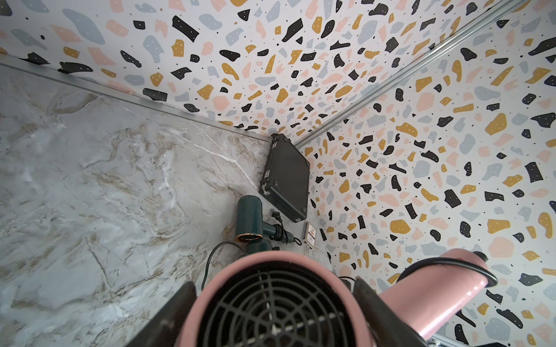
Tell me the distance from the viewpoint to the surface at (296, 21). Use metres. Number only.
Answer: 0.438
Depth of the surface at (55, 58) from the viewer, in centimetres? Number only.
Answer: 36.1
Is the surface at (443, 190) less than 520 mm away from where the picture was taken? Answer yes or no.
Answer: no
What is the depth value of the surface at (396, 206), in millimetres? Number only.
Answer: 751
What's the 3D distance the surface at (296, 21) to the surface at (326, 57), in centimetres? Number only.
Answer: 15.4
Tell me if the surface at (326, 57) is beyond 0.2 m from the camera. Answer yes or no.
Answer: yes
